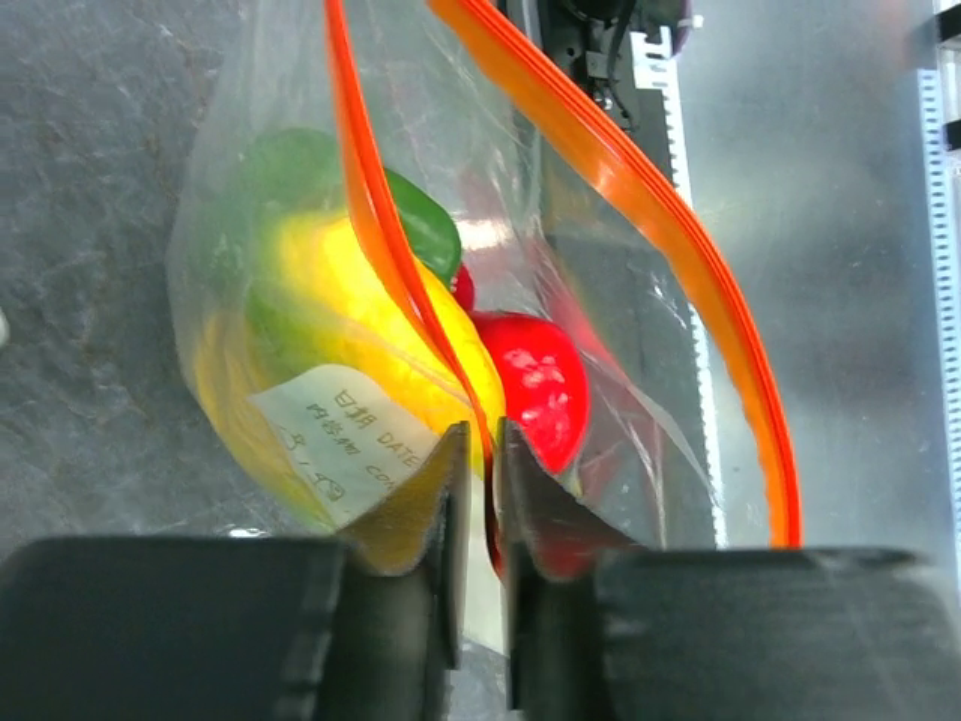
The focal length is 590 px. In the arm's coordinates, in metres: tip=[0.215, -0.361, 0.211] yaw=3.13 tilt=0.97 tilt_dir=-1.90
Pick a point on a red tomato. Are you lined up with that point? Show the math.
Red tomato: at (535, 356)
Where the gripper would land if lowered vertically: (341, 405)
Error right in the image ≈ 0.042 m
Error up in the image ≈ 0.022 m
Image right, in the arm's axes = (cos(yaw), sin(yaw)) = (cos(3.13), sin(3.13)) = (-1.000, 0.012)
Image up, in the arm's axes = (-sin(yaw), cos(yaw)) = (-0.012, -1.000)
Move = error right · image right + error up · image up = 0.042 · (-1.000, 0.012) + 0.022 · (-0.012, -1.000) = (-0.042, -0.021) m
Target = tip + move = (0.215, -0.361) + (-0.042, -0.021) = (0.173, -0.382) m
Distance to move = √((-0.042)² + (-0.021)²) = 0.047 m
Lined up (within 0.02 m)? 0.047 ≥ 0.02, so no
